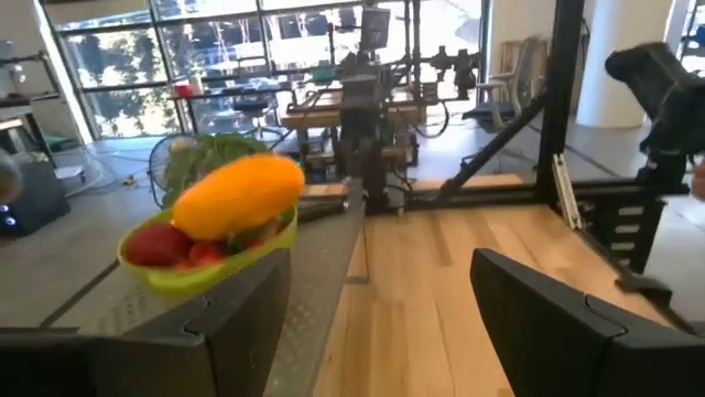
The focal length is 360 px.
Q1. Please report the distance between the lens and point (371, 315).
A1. 49.1cm.

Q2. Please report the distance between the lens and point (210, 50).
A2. 413.1cm.

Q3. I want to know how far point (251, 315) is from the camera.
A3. 7.4cm.

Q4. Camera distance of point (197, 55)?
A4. 417.3cm.

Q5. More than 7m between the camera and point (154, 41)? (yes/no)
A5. No.

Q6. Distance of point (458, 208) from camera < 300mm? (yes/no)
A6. No.

